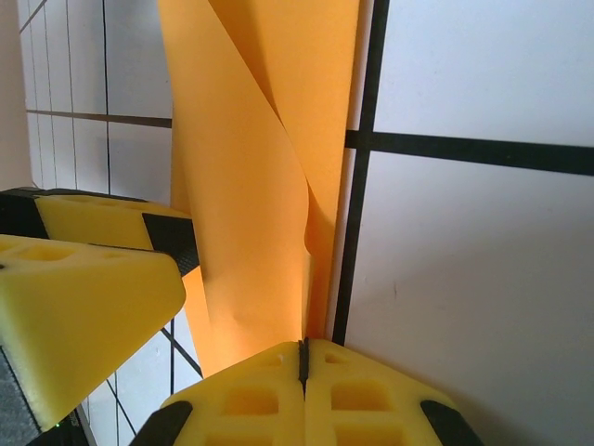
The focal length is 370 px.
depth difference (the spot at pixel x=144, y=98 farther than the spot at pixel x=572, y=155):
122 mm
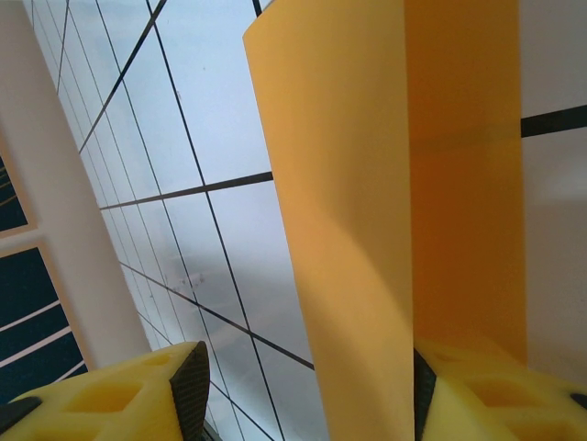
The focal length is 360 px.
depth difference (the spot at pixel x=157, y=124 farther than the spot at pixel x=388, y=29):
180 mm
